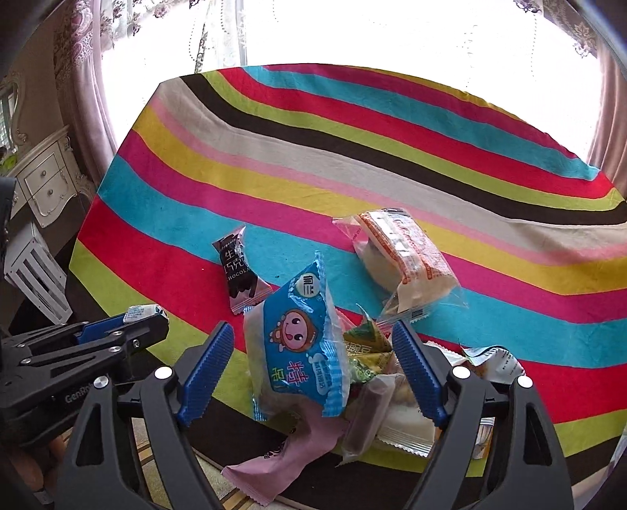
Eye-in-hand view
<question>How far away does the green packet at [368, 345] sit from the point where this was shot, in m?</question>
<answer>Approximately 0.137 m.</answer>
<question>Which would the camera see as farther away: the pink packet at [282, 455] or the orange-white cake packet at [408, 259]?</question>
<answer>The orange-white cake packet.</answer>
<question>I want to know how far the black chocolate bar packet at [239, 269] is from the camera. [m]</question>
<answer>Approximately 0.197 m.</answer>
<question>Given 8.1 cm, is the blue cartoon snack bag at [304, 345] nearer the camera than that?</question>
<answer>Nope.</answer>
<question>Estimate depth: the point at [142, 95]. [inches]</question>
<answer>Approximately 23.7 in.</answer>
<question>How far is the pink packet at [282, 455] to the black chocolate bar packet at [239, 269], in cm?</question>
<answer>Approximately 14.7 cm.</answer>
